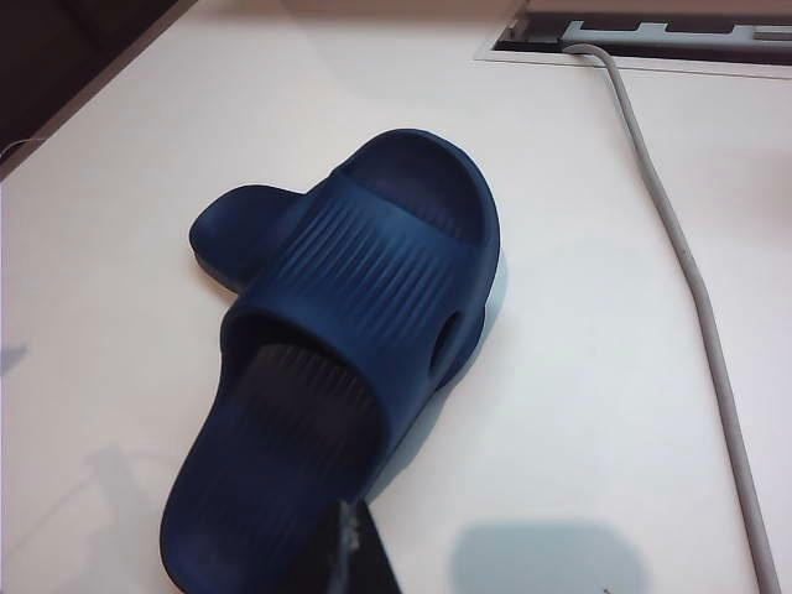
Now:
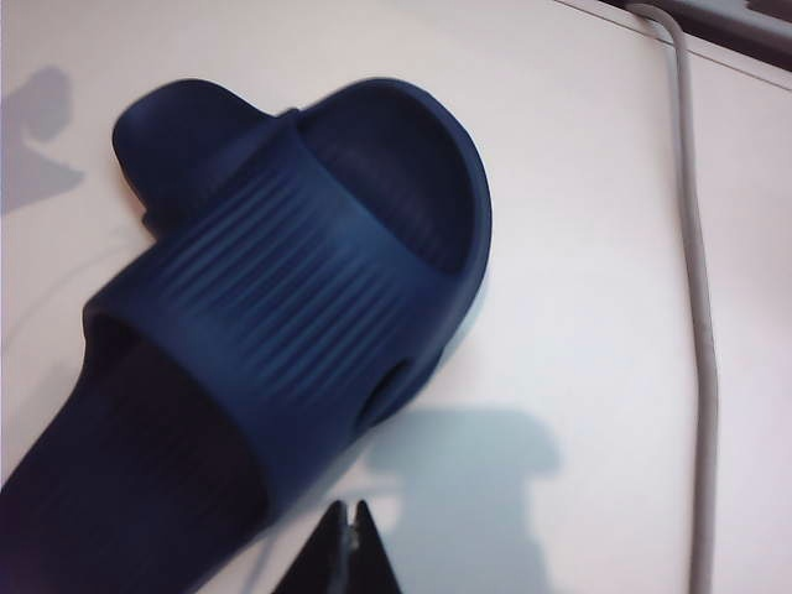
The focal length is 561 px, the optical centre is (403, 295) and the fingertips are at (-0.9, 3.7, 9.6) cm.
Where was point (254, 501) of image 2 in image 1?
[372, 438]
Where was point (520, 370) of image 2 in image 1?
[547, 327]
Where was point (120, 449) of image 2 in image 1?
[260, 434]
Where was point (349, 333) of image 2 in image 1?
[412, 294]
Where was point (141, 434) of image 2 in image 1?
[274, 419]
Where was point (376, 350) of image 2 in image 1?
[433, 305]
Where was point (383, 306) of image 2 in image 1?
[431, 271]
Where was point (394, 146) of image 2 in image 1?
[411, 170]
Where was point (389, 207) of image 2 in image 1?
[419, 210]
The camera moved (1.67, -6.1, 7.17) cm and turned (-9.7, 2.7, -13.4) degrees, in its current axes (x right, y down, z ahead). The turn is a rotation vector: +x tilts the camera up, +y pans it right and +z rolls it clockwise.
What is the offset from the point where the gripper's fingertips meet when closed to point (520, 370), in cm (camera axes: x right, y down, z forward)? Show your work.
In image 1: (547, 327)
Lens distortion: small
Corrected for the turn = (547, 327) rotated by (9.7, -2.7, 13.4) degrees = (519, 262)
Parallax in y = 262 - 370 = -108 px
Pixels from centre = 262 - 295 = -33 px
Depth = (focal length · move down - pixels from centre · move ahead) / parallax = (561 · (-6.1) - (-33) · 7.17) / (-108) = (-3422.1 - (-236.61)) / (-108) = -3185.49 / (-108) = 29.5 cm
Right of the camera = (x - centre x) · depth / focal length = (520 - 403) · 29.5 / 561 = 6.2 cm
Down from the camera = (y - centre y) · depth / focal length = (370 - 295) · 29.5 / 561 = 3.9 cm
Offset = (right, down, depth) - fingertips = (6.2, 3.9, 29.5) - (-0.9, 3.7, 9.6) = (7.1, 0.2, 19.9) cm
Would the fingertips close on that exact spot? no
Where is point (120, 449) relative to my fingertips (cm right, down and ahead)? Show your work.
In image 1: (260, 434)
Lens distortion: small
Corrected for the turn = (260, 434) rotated by (9.7, -2.7, 13.4) degrees = (218, 299)
Parallax in y = 299 - 449 = -150 px
Pixels from centre = 299 - 295 = 4 px
Depth = (focal length · move down - pixels from centre · move ahead) / parallax = (561 · (-6.1) - 4 · 7.17) / (-150) = (-3422.1 - 28.68) / (-150) = -3450.78 / (-150) = 23.0 cm
Right of the camera = (x - centre x) · depth / focal length = (120 - 403) · 23.0 / 561 = -11.6 cm
Down from the camera = (y - centre y) · depth / focal length = (449 - 295) · 23.0 / 561 = 6.3 cm
Offset = (right, down, depth) - fingertips = (-11.6, 6.3, 23.0) - (-0.9, 3.7, 9.6) = (-10.7, 2.6, 13.4) cm
Would the fingertips close on that exact spot? no
